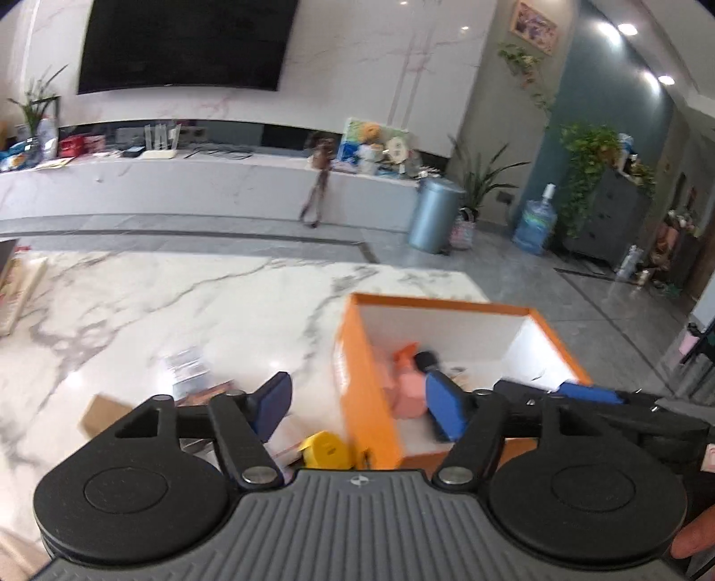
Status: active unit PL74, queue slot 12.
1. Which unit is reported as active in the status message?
PL74
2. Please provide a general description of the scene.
The view looks across a table holding an open box and various small items, with black robotic grippers in the foreground. Behind it is a room with a large dark screen on the wall, a long white ledge, potted plants and a water bottle on the floor.
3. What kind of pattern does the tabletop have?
Grey marble-like veining on white
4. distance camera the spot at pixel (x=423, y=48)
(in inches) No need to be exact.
63 in
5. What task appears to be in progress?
Packing or sorting items with a box
